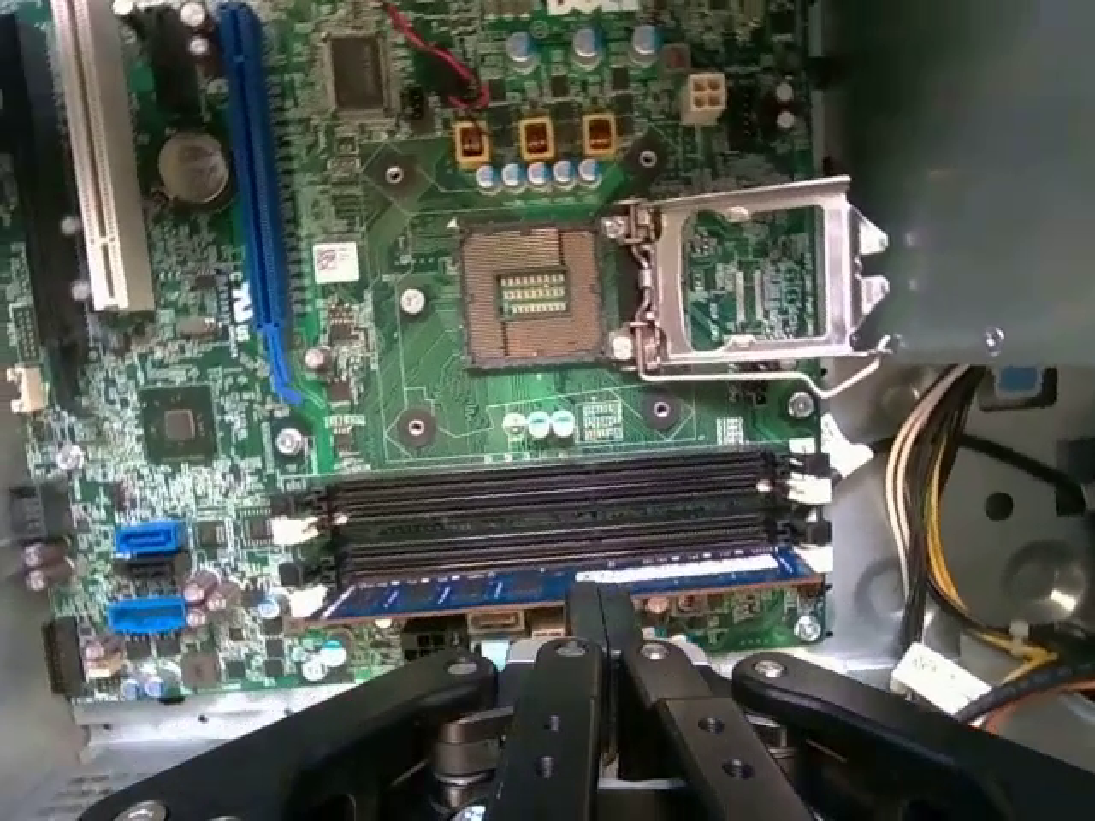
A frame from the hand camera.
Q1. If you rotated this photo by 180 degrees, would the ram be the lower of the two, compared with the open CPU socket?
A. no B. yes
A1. A

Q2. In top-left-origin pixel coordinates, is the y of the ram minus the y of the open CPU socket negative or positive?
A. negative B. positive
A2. B

